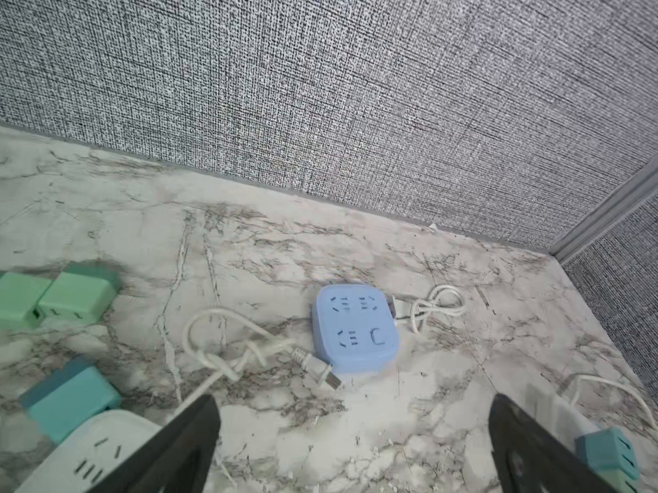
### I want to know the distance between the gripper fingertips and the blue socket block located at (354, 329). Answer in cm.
22.2 centimeters

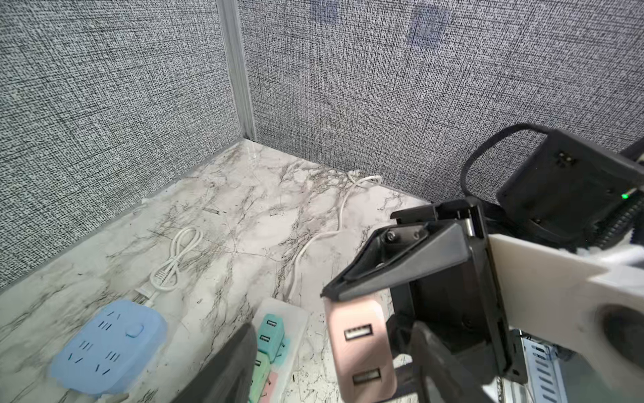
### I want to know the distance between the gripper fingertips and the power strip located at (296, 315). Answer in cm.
26.9 centimeters

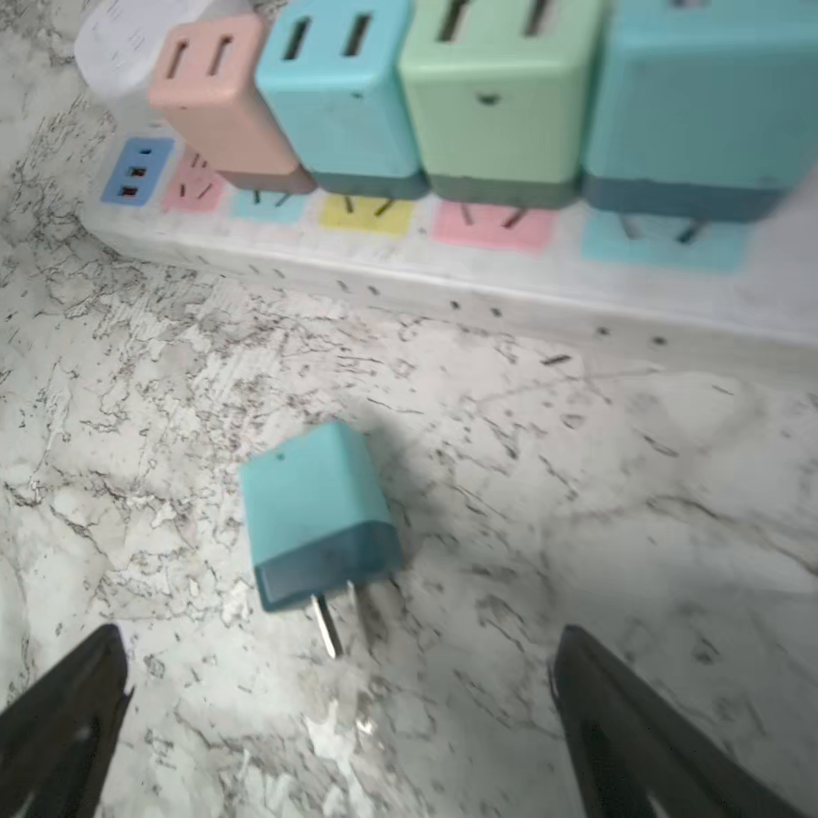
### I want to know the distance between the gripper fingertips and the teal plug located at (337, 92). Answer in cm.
12.5 centimeters

